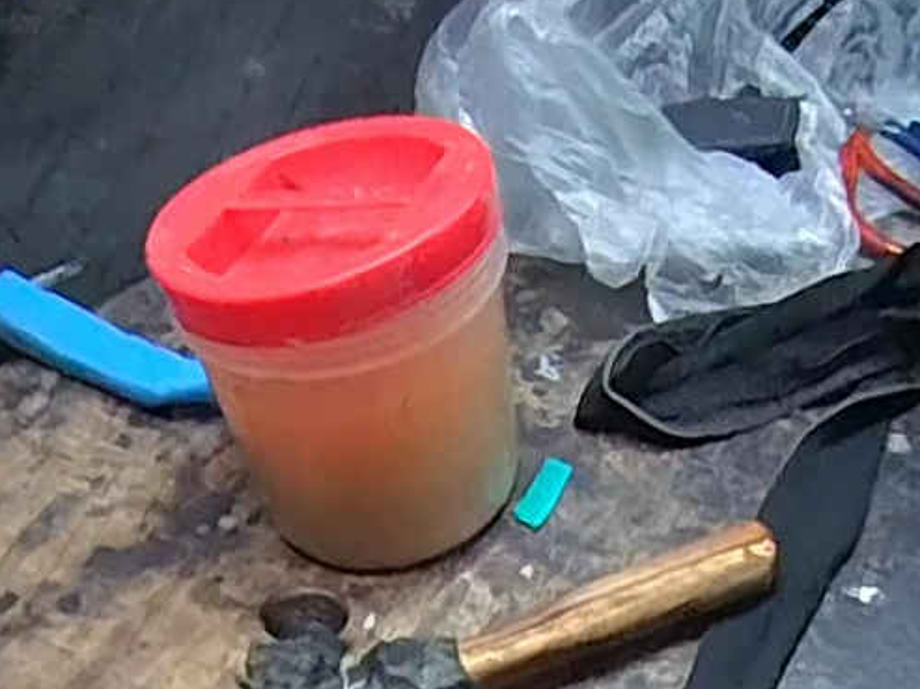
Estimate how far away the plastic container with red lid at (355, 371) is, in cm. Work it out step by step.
Endpoints: (340, 121), (340, 570)
True span ≈ 17.4 cm
Span in the image = 570 − 121 = 449 px
Focal length ≈ 1120 px
Distance = focal length × true span ÷ span in the image = 1120 × 17.4 ÷ 449 = 43.4 cm
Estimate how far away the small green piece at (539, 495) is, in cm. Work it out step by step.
Endpoints: (565, 462), (523, 525)
True span ≈ 3.2 cm
Span in the image = √((565 − 523)² + (525 − 462)²) = 76 px
Distance = focal length × true span ÷ span in the image = 1120 × 3.2 ÷ 76 = 47.2 cm
